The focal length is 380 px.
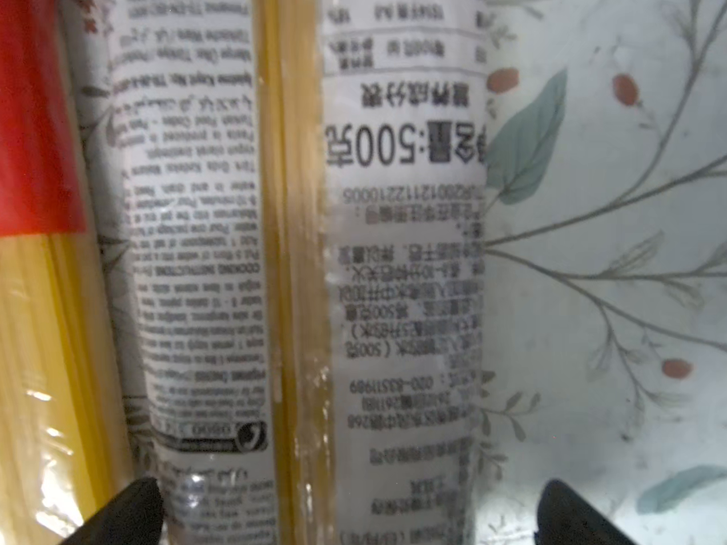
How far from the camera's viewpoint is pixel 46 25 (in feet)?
0.300

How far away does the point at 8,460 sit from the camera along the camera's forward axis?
89 mm

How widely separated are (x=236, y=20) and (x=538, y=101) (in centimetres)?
7.5

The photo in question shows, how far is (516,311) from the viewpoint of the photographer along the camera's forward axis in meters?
0.108

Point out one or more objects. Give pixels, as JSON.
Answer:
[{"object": "clear bag", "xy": [295, 247]}]

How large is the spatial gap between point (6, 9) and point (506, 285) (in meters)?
0.133

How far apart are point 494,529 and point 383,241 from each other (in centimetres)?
9.3

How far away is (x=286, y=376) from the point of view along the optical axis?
0.276 ft

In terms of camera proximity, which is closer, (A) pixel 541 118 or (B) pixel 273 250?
(B) pixel 273 250

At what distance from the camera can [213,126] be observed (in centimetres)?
8.0

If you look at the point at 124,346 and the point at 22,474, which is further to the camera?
the point at 124,346

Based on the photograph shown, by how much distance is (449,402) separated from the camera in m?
0.088

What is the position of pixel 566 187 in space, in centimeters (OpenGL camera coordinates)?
(5.4, 2.1, -10.4)

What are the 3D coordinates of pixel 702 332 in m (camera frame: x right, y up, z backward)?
(0.092, -0.016, -0.108)

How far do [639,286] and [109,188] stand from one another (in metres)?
0.149

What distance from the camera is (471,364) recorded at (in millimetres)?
90

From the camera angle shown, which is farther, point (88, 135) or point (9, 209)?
point (88, 135)

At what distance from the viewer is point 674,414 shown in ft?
0.362
